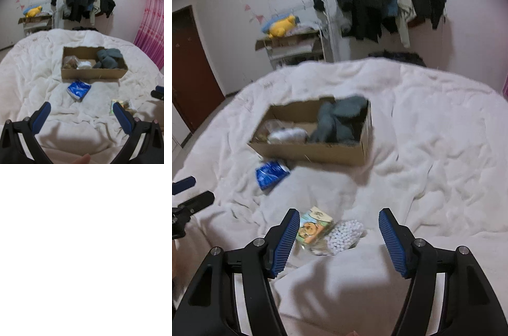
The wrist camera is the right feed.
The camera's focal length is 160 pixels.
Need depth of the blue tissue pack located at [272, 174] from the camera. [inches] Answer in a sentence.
The estimated depth of the blue tissue pack located at [272, 174] from the camera is 12.2 inches.
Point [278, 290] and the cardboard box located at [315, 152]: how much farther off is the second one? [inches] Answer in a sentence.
Along the optical axis, the cardboard box located at [315, 152] is offset behind point [278, 290] by 5.2 inches.
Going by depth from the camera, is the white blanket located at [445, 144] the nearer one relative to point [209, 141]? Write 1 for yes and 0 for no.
1
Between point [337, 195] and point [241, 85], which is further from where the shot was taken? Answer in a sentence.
In terms of distance to the camera, between point [241, 85] and point [337, 195] the larger belongs to point [241, 85].
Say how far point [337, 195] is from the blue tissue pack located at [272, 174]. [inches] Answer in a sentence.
distance from point [337, 195] to the blue tissue pack located at [272, 174] is roughly 5.7 inches
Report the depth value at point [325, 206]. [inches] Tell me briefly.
Point [325, 206] has a depth from the camera of 11.3 inches.
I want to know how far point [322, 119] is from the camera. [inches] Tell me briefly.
Measured from the camera, point [322, 119] is 11.1 inches away.
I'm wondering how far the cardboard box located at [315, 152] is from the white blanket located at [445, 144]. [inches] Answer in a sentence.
distance from the white blanket located at [445, 144] to the cardboard box located at [315, 152] is roughly 12.3 inches
